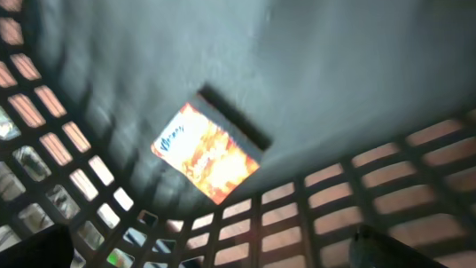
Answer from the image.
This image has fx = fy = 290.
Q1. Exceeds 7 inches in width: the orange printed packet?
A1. nope

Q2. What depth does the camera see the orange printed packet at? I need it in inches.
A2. 8.6 inches

